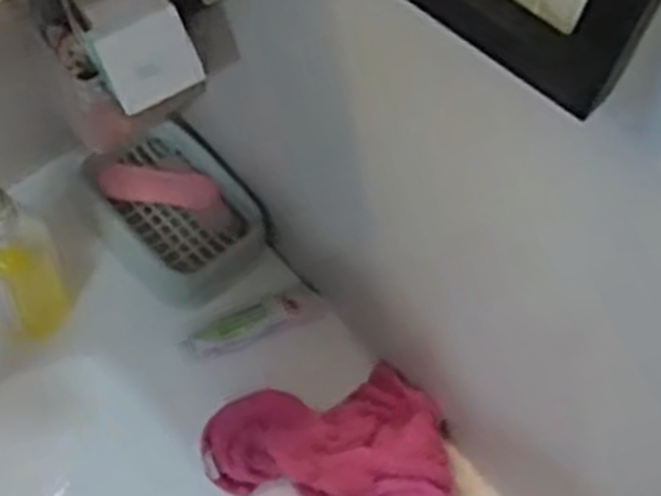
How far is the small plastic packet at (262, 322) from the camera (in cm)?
68.7
